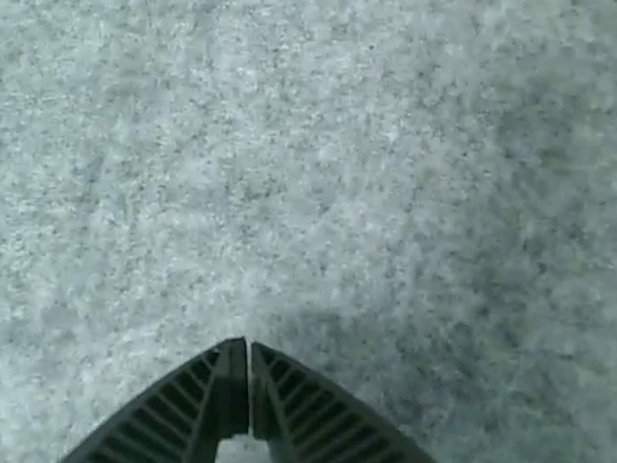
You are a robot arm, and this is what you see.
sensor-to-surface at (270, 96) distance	16 cm
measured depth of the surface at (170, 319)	15 cm
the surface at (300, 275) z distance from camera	15 cm
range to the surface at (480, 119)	16 cm
